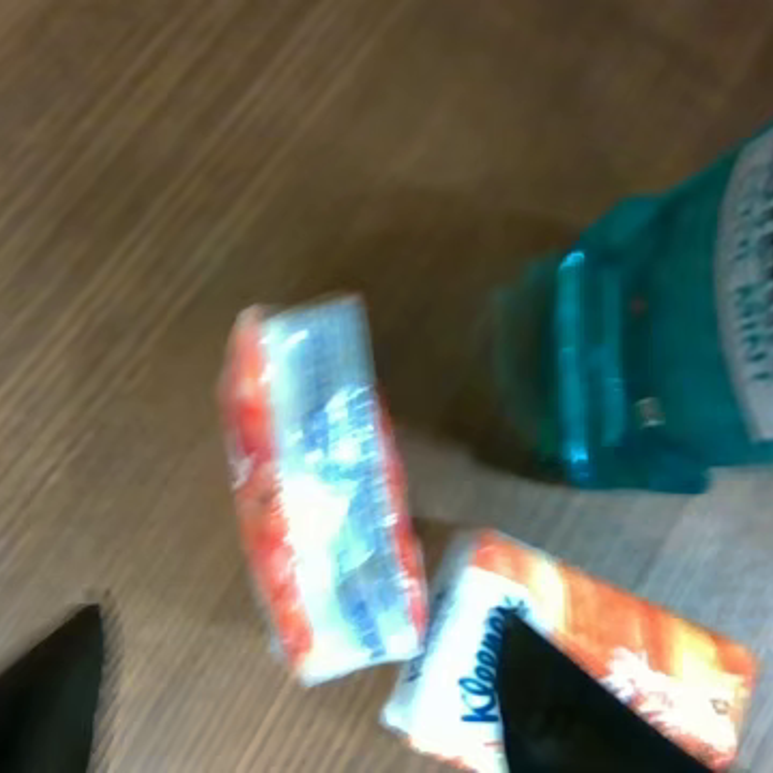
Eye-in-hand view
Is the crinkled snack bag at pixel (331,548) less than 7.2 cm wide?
yes
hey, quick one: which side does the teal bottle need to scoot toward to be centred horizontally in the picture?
left
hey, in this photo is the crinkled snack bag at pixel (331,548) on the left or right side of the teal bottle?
left
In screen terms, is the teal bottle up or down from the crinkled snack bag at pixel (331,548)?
up
